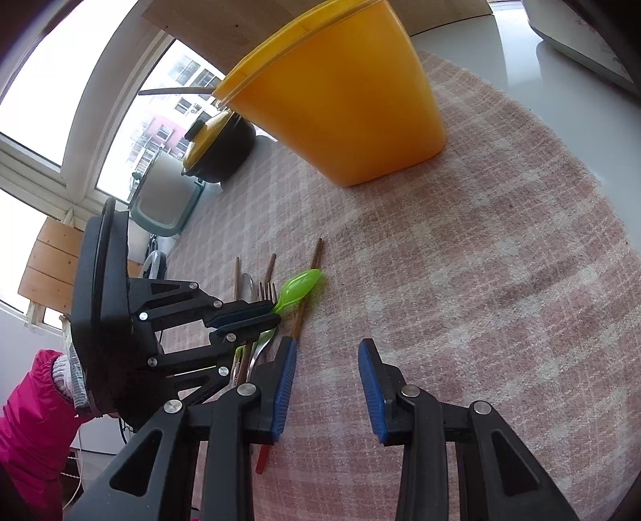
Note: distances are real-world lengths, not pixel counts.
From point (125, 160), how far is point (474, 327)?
3339 mm

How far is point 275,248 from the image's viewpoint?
0.830ft

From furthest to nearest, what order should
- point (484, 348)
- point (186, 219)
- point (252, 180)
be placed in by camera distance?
1. point (186, 219)
2. point (252, 180)
3. point (484, 348)

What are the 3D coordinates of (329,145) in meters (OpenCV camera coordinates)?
(0.005, -0.099, 0.163)

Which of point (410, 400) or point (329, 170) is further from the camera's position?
point (329, 170)

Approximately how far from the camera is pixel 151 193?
423 mm

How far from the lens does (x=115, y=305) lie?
0.07m

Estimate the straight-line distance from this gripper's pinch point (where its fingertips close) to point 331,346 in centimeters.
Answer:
4.9

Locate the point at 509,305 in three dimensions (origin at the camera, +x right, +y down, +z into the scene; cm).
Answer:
(10.6, 1.5, 11.0)

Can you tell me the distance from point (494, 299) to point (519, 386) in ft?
0.17

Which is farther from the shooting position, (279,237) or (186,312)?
(279,237)

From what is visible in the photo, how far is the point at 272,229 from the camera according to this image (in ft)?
0.88

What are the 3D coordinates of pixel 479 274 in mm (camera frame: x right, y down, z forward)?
(94, -3, 127)

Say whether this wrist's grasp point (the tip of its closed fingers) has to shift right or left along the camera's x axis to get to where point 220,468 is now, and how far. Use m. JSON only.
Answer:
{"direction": "left", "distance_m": 0.026}

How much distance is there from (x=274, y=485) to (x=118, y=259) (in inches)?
8.45

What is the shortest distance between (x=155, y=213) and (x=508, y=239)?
0.60 meters

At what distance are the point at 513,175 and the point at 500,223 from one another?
0.140 ft

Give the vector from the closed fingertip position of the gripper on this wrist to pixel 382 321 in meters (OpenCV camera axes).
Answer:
(0.038, -0.009, 0.029)

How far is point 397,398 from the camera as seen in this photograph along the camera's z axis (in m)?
0.08

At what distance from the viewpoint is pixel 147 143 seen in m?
2.03

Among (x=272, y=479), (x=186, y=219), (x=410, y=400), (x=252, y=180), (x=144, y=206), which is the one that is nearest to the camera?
(x=410, y=400)

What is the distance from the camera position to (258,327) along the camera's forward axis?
0.19 metres

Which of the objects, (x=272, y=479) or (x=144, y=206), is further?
(x=144, y=206)

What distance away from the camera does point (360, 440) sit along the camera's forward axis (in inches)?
5.41

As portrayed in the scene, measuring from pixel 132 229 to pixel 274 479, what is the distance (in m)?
0.88

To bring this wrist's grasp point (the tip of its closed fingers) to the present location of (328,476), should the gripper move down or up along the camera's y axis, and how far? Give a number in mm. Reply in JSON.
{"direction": "down", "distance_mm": 109}

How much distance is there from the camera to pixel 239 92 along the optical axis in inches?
4.35
